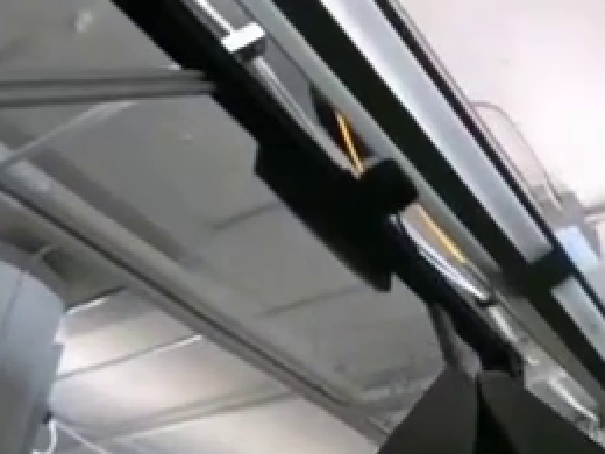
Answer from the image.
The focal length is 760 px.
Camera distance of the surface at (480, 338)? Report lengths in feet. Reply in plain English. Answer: The estimated depth of the surface at (480, 338) from the camera is 3.4 feet.
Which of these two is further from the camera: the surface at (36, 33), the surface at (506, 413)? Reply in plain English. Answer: Of the surface at (36, 33) and the surface at (506, 413), the one with the larger depth is the surface at (36, 33).
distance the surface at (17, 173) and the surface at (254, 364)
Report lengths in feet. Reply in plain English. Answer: Straight-line distance, the surface at (17, 173) to the surface at (254, 364): 4.8 feet.
